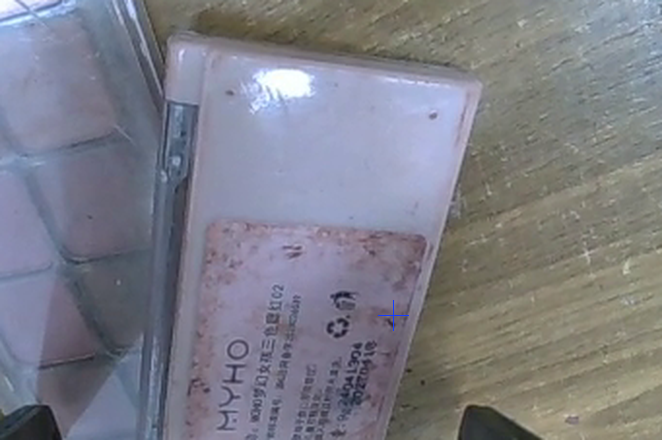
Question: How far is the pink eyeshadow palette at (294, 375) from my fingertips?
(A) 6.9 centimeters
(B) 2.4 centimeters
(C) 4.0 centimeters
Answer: B

